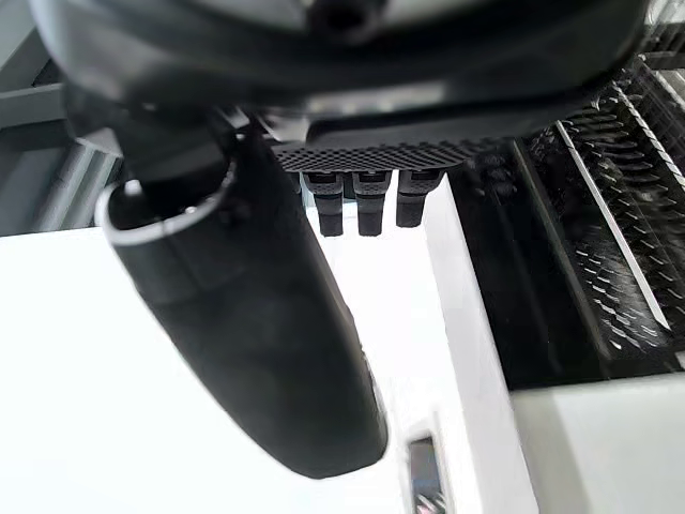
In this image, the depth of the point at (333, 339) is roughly seven centimetres.
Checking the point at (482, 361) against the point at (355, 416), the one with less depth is the point at (355, 416).
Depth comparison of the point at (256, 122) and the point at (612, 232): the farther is the point at (612, 232).
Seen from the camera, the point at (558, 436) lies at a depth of twenty-six centimetres.
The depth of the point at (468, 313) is twenty-eight centimetres.
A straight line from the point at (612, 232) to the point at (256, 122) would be forty-eight centimetres long.
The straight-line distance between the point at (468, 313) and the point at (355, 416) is twenty-three centimetres.
